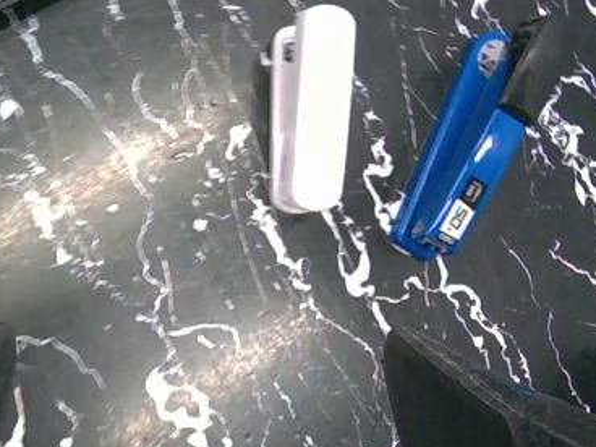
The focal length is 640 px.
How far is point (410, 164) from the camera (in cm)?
38.8
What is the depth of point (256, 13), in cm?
36.4
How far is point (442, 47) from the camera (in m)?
0.40
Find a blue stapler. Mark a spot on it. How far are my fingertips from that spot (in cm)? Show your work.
Where the fingertips would meet: pixel (198, 340), depth ≈ 14.9 cm
Blue stapler: pixel (507, 75), depth ≈ 34.9 cm
Forward = object depth - fingertip depth = 34.9 - 14.9 = 20.0 cm
Right of the fingertips ≈ 16.9 cm
Down from the fingertips ≈ -12.2 cm
Straight-line distance = √(forward² + right² + down²) = √(20.0² + 16.9² + (-12.2)²) = 28.9 cm
